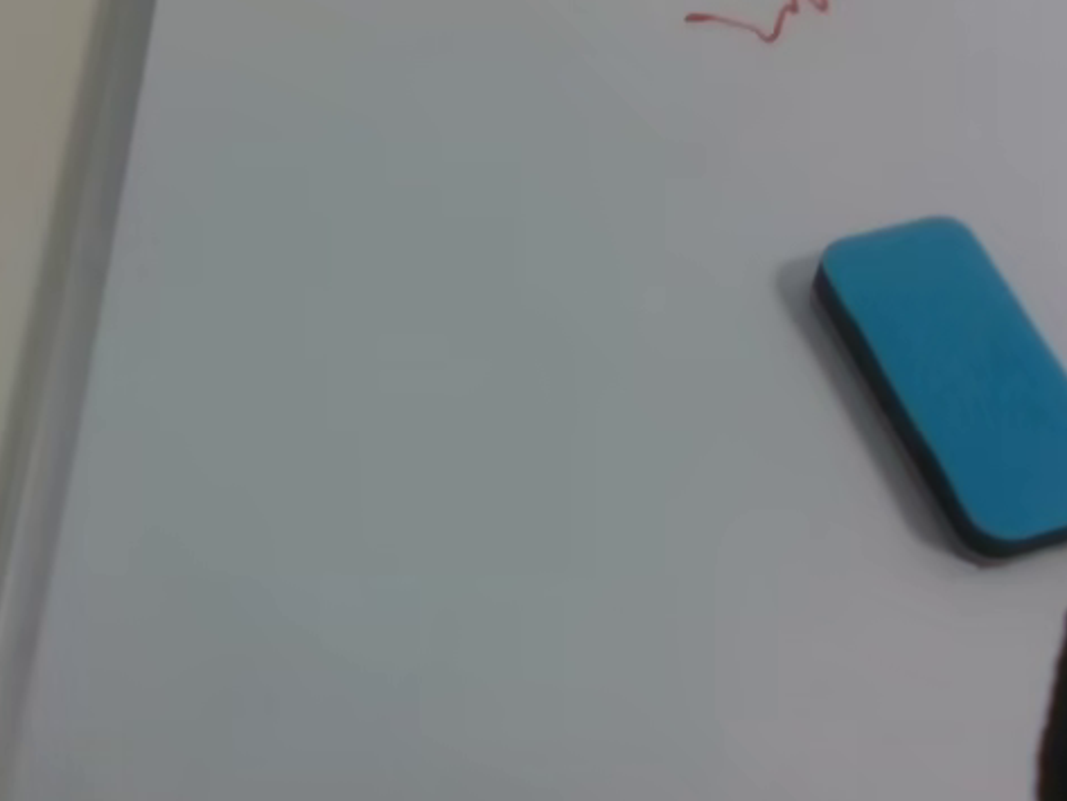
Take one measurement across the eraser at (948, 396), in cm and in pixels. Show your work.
Real size ≈ 5.0 cm
Edges: (894, 428), (1044, 341)
Size in the image = √((1044 - 894)² + (428 - 341)²) = 173 px
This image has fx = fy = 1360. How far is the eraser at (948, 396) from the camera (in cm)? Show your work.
Distance = focal length × real size / size in the image = 1360 × 5.0 / 173 = 39.3 cm
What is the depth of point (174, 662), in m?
0.36
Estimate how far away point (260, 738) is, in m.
0.35
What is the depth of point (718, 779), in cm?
34.0
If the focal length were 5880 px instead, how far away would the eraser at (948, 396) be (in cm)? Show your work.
Distance = focal length × real size / size in the image = 5880 × 5.0 / 173 = 169.9 cm
